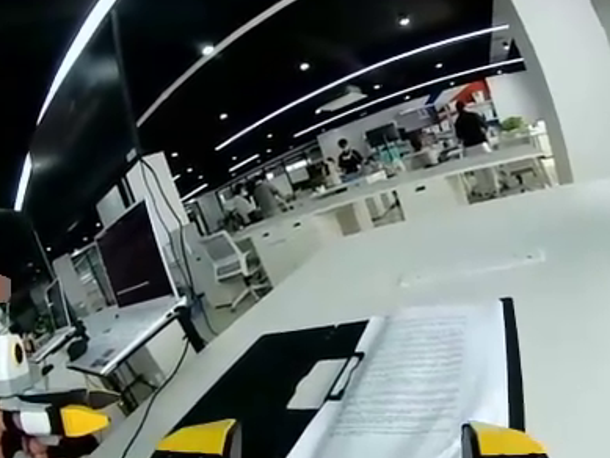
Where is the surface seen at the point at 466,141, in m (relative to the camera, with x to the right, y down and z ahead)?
(2.244, -1.328, 4.243)

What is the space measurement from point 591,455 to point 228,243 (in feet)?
11.44

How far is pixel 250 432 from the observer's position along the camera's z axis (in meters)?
0.36

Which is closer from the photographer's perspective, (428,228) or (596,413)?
(596,413)

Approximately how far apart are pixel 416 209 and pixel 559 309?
2.24 m

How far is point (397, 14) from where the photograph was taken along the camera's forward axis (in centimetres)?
353.9

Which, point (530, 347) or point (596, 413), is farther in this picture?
point (530, 347)

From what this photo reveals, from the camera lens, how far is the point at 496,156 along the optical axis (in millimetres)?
2512

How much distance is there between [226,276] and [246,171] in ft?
9.38

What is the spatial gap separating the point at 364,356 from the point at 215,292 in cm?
352.3

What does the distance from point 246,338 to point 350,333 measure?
27.9 centimetres

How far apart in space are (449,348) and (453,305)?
132mm

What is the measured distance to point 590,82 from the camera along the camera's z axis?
5.652ft

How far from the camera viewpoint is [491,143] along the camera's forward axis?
4126mm

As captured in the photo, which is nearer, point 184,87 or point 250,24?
point 250,24

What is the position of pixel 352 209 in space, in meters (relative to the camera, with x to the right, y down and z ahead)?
(0.510, -0.219, 3.607)

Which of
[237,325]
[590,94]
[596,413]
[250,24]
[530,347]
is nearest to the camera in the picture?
[596,413]

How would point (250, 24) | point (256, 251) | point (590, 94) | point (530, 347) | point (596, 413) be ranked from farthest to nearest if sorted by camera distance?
point (256, 251)
point (250, 24)
point (590, 94)
point (530, 347)
point (596, 413)

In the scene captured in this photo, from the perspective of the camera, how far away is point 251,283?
3662 millimetres

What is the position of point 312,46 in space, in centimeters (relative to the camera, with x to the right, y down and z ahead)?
(3.2, -243.6, 392.0)

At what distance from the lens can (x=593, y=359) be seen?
8.70 inches

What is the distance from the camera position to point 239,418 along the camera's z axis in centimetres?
40.3

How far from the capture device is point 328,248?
1270 mm
